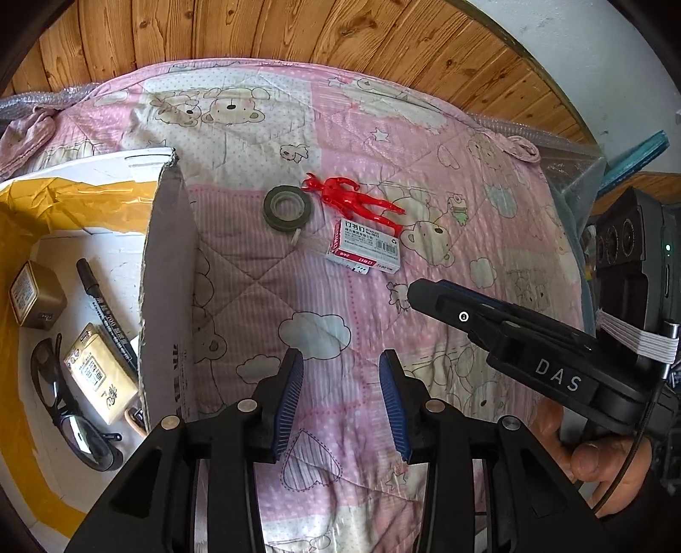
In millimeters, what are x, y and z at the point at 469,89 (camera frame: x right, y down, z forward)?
(242, -370, 338)

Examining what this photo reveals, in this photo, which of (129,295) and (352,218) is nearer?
(129,295)

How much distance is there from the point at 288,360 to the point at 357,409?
15.6 centimetres

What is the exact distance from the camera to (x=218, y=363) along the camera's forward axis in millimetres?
198

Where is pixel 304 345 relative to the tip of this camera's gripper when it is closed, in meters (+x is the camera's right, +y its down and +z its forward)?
(-0.031, 0.015, 0.096)

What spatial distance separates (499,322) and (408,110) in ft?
1.33

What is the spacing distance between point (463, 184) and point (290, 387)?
393 mm

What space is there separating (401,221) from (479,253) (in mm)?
137

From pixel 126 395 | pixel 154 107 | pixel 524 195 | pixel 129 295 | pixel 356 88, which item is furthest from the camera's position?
pixel 524 195

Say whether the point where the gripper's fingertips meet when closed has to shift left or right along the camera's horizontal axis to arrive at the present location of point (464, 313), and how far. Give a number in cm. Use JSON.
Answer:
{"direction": "right", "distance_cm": 6.1}

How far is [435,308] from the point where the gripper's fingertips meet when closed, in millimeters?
57

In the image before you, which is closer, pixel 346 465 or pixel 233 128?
pixel 346 465

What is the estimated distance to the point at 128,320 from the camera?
173 mm

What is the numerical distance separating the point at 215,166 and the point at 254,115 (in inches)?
3.60

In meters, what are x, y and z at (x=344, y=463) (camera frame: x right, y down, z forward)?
(0.004, 0.170, 0.214)

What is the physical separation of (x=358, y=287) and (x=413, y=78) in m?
0.38

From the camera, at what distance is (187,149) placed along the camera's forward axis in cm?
21.7

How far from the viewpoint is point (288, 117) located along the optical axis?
0.27 metres

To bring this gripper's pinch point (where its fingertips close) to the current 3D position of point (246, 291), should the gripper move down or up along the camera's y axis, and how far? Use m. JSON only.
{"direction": "up", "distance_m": 0.032}

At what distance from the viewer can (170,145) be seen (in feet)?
0.70

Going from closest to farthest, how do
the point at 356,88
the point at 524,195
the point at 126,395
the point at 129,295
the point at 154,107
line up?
the point at 126,395 < the point at 129,295 < the point at 154,107 < the point at 356,88 < the point at 524,195

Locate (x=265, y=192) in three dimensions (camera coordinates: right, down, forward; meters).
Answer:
(-0.074, -0.095, 0.241)

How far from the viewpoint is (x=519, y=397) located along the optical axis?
0.32 metres

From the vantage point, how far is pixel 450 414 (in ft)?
0.24

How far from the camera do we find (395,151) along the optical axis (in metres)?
0.32

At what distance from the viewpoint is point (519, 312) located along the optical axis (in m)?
0.15
